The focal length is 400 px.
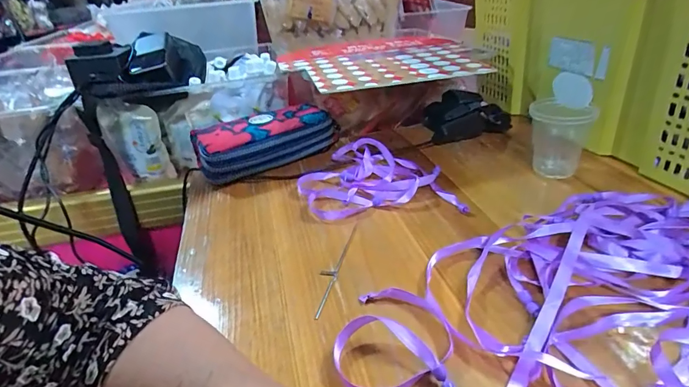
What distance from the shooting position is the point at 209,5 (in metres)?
0.841

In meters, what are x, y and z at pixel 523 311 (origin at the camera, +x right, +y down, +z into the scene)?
(0.130, 0.086, 0.289)

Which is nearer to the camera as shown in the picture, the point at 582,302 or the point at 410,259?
the point at 582,302

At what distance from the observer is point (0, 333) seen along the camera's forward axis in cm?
20.4

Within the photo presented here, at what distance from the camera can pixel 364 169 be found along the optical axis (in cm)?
48.8

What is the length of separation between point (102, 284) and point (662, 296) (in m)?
0.380

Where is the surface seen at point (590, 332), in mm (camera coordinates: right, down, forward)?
(165, 93, 266)

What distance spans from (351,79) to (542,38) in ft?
1.247

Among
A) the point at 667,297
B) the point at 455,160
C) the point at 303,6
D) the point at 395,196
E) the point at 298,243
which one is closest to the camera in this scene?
the point at 667,297

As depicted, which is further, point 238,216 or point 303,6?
point 303,6

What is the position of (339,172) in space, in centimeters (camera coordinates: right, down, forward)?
(-0.7, -2.5, 48.3)

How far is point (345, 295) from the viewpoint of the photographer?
32.0 centimetres

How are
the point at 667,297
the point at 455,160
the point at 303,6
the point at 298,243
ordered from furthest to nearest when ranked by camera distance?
the point at 303,6 > the point at 455,160 > the point at 298,243 > the point at 667,297

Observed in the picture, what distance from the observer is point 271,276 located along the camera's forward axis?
1.163 feet

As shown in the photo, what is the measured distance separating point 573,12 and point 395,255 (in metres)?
0.508

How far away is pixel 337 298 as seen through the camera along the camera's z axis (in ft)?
1.045

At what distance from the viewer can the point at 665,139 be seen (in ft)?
1.347

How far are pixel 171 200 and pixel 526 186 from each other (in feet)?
1.572

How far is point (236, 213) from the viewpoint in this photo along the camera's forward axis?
0.452 meters

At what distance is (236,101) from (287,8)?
0.983 ft

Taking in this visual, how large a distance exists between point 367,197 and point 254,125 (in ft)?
0.615

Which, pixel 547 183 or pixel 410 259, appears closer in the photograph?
pixel 410 259

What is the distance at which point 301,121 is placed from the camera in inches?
21.33
